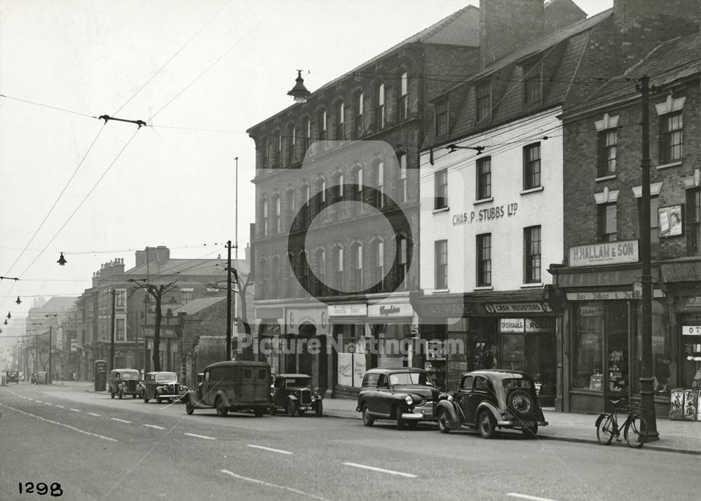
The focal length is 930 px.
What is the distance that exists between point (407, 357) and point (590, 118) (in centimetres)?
1399

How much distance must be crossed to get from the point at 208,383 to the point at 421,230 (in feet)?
34.9

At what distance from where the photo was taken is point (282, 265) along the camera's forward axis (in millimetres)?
50406

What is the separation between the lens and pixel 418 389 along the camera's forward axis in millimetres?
25359

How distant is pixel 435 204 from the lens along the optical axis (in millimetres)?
36094

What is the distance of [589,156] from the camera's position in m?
27.8

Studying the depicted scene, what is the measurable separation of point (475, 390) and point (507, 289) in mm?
10118

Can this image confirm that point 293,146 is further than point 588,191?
Yes

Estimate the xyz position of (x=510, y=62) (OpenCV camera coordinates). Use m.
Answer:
(5.72, -6.74, 33.06)

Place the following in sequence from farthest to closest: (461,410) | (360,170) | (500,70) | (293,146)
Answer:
(293,146)
(360,170)
(500,70)
(461,410)

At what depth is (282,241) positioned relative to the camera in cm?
5031

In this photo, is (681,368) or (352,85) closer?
(681,368)

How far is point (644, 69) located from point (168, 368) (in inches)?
2323

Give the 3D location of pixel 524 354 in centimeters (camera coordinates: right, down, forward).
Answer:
(584, 348, 3102)

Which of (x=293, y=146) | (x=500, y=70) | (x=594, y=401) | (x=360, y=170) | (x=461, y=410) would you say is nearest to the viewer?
(x=461, y=410)

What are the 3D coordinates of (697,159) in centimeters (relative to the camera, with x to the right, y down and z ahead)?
(904, -238, 2414)

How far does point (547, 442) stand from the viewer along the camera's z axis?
784 inches

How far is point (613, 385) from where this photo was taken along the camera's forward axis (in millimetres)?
26828

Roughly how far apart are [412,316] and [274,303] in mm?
14890

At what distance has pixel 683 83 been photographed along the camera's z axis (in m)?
24.4

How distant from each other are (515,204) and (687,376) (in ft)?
29.1

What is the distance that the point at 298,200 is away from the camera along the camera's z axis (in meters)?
48.6

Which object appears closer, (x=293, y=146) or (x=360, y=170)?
(x=360, y=170)
